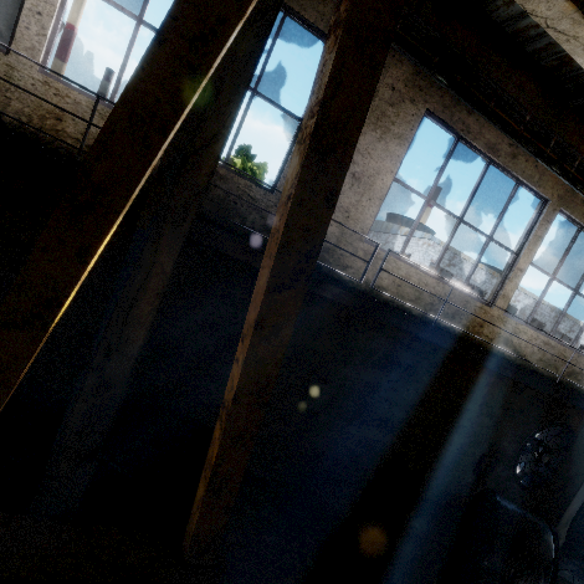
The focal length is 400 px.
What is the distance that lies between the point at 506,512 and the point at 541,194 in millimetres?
6679

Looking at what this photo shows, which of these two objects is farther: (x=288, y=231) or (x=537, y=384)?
(x=537, y=384)

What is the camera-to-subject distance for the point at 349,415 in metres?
8.59

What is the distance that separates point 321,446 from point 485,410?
4.41 metres

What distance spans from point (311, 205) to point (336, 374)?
5.95 m

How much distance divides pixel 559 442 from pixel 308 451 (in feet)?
25.1

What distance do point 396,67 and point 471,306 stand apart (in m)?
5.03

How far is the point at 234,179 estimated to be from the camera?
270 inches

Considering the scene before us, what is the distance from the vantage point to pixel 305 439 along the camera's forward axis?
8.37m

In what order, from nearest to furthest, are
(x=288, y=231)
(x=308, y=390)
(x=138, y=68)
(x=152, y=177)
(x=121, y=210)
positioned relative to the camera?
(x=138, y=68), (x=121, y=210), (x=288, y=231), (x=152, y=177), (x=308, y=390)

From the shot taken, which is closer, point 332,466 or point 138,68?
point 138,68

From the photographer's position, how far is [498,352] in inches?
374

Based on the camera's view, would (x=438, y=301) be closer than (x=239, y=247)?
No

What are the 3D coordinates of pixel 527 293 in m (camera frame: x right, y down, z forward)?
(22.87, 0.32, 38.86)

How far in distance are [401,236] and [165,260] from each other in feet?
121

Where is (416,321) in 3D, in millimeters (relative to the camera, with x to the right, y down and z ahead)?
(1748, 426, 5553)

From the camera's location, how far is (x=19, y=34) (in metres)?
5.66

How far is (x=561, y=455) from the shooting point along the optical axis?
436 inches

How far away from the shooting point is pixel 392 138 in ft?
24.8

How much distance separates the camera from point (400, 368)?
28.6ft

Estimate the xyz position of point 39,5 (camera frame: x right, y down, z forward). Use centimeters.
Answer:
(-339, -380, 568)

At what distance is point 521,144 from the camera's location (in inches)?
329

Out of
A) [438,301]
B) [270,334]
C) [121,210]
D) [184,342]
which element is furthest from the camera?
[438,301]
